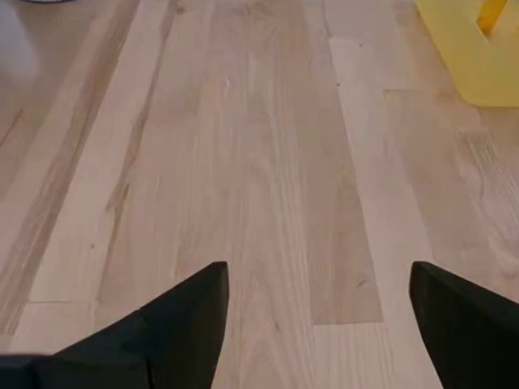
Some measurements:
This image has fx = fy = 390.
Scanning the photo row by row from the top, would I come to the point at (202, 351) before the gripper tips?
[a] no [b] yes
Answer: a
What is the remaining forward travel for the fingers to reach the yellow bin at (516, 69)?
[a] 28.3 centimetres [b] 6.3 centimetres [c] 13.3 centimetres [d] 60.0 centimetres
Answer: a
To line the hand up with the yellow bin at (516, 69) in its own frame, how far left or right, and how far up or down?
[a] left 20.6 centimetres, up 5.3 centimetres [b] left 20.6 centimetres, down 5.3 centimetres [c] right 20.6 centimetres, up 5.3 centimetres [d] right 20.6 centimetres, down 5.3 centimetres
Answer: c
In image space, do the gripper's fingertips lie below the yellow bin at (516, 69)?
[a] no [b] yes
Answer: b
